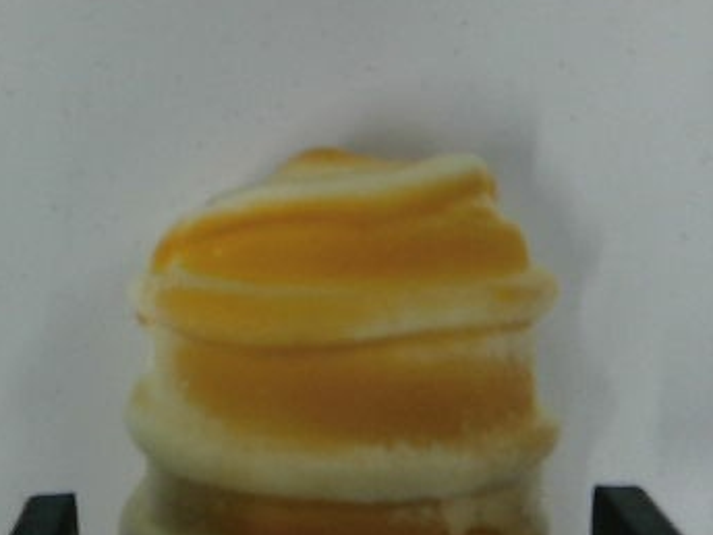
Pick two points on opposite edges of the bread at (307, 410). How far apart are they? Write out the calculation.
Real size: about 6.4 cm
Edges: (127, 410), (546, 410)
Size in pixels = 546 - 127 = 419 px
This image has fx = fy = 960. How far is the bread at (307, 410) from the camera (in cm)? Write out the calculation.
Distance from the camera = focal length * real size / size in pixels = 960 * 6.4 / 419 = 14.7 cm
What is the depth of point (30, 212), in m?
0.17
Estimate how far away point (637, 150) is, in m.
0.17
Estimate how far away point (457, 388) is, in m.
0.14
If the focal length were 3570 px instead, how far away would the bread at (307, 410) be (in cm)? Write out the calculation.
Distance from the camera = focal length * real size / size in pixels = 3570 * 6.4 / 419 = 54.5 cm
